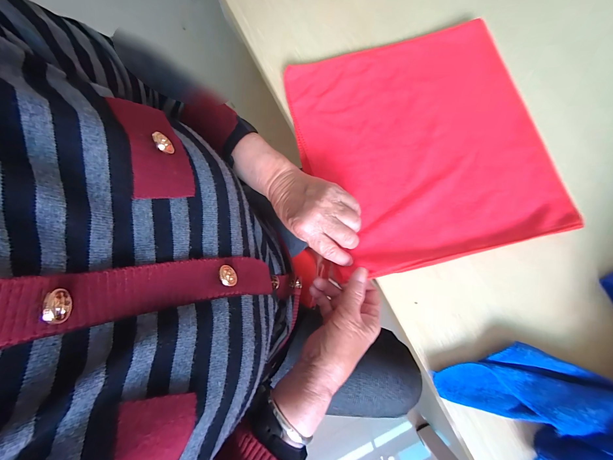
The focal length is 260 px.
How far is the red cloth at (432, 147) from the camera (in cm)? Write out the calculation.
Opposite edges: (304, 171), (529, 115)
True span ≈ 31.9 cm
Apparent span = sqrt((529 - 304)^2 + (171 - 115)^2) = 232 px
Depth = focal length * true span / apparent span = 260 * 31.9 / 232 = 35.8 cm
